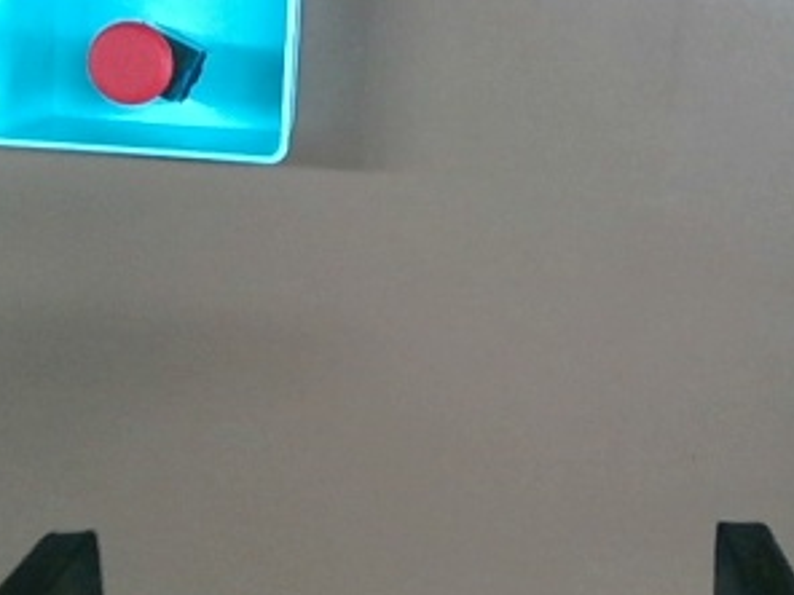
How wide must the gripper open to fit around the red cap (mm)?
Answer: 38 mm
